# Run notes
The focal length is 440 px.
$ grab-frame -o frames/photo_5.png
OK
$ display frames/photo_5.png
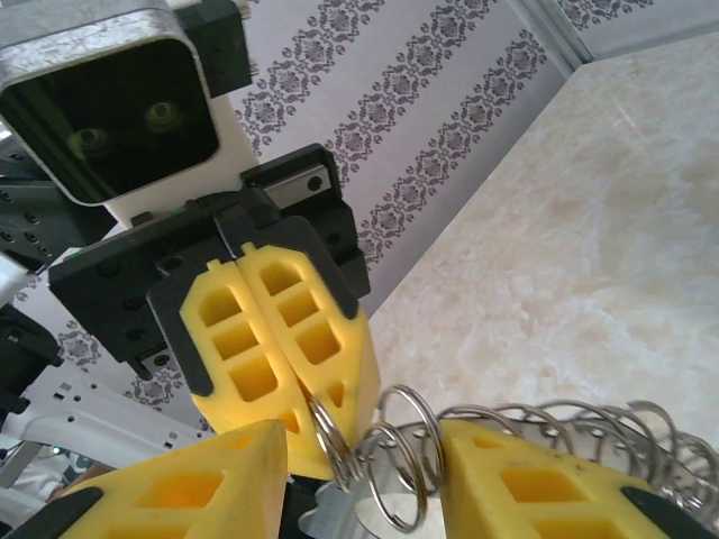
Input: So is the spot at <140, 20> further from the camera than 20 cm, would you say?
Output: no
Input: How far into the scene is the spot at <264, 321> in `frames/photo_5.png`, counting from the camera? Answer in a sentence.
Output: The spot at <264, 321> in `frames/photo_5.png` appears at a camera distance of 12.2 cm.
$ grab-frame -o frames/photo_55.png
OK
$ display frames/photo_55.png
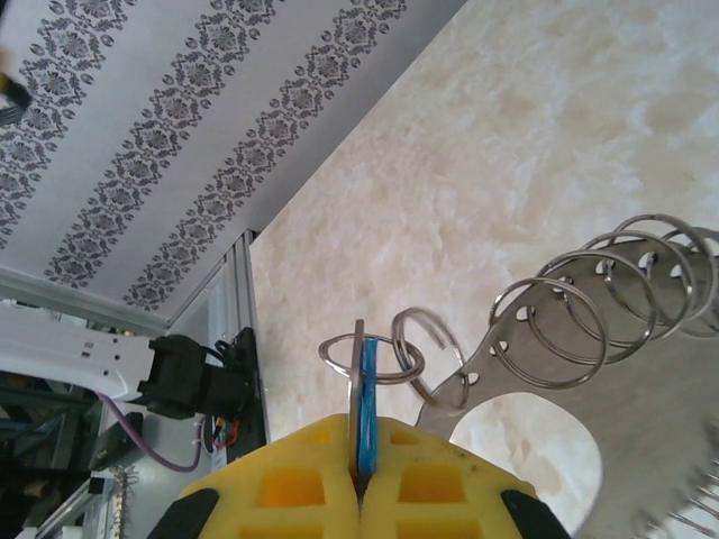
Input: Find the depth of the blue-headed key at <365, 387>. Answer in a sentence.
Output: The camera's distance to the blue-headed key at <365, 387> comes out to 7.6 cm.
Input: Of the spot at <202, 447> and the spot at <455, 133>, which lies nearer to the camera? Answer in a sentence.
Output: Between the spot at <202, 447> and the spot at <455, 133>, the one more in the foreground is the spot at <455, 133>.
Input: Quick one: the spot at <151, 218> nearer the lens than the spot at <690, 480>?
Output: no
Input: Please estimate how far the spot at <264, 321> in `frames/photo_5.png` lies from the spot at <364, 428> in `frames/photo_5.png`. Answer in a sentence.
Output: The distance of the spot at <264, 321> in `frames/photo_5.png` from the spot at <364, 428> in `frames/photo_5.png` is about 3.9 cm.
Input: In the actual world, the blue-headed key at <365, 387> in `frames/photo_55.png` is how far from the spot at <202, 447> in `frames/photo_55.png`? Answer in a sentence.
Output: The Euclidean distance from the blue-headed key at <365, 387> in `frames/photo_55.png` to the spot at <202, 447> in `frames/photo_55.png` measures 63.4 cm.
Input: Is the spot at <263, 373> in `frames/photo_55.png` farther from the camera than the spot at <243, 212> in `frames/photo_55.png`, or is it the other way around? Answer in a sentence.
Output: Comparing how far the spot at <263, 373> in `frames/photo_55.png` and the spot at <243, 212> in `frames/photo_55.png` are from the camera, the farther is the spot at <243, 212> in `frames/photo_55.png`.
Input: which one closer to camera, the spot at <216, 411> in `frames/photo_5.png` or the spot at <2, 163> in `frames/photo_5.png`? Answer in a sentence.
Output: Checking the spot at <216, 411> in `frames/photo_5.png` against the spot at <2, 163> in `frames/photo_5.png`, the one with less depth is the spot at <216, 411> in `frames/photo_5.png`.
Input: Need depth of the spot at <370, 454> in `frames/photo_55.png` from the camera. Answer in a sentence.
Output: The distance from the camera to the spot at <370, 454> in `frames/photo_55.png` is 7.0 cm.
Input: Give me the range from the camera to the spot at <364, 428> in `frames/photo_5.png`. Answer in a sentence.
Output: Looking through the camera, the spot at <364, 428> in `frames/photo_5.png` is about 11.6 cm away.
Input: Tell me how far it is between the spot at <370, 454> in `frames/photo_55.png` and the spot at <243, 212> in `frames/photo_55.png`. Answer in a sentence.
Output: Taking depth into account, the spot at <370, 454> in `frames/photo_55.png` and the spot at <243, 212> in `frames/photo_55.png` are 74.0 cm apart.
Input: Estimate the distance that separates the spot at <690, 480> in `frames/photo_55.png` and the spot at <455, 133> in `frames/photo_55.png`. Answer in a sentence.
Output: Taking depth into account, the spot at <690, 480> in `frames/photo_55.png` and the spot at <455, 133> in `frames/photo_55.png` are 37.6 cm apart.
